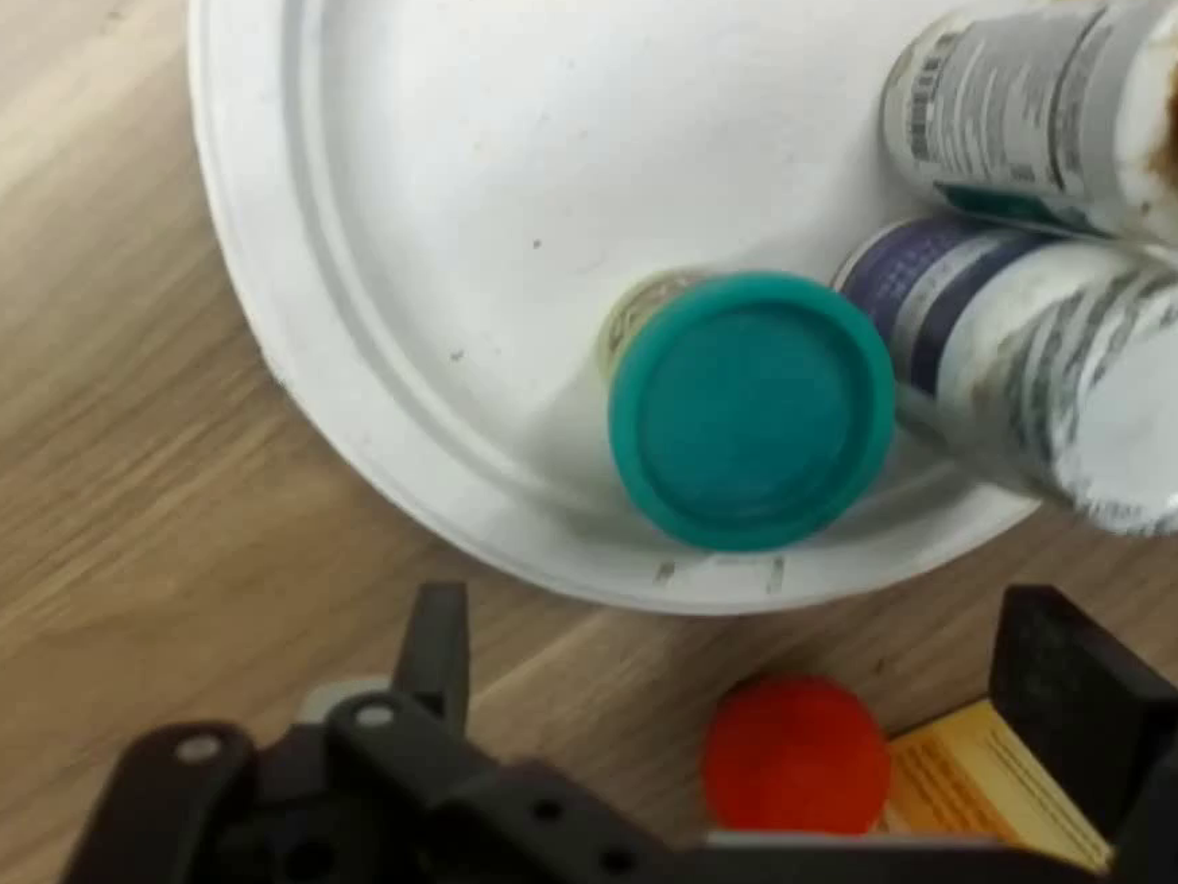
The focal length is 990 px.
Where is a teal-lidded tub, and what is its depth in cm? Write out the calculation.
Pixel: (754, 413)
Edge pixels: (607, 412), (895, 412)
Size in pixels = 895 - 607 = 288 px
True size ≈ 5.1 cm
Depth = focal length × true size / size in pixels = 990 × 5.1 / 288 = 17.5 cm
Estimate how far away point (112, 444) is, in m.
0.214
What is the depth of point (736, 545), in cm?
17.9
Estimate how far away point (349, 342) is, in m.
0.195
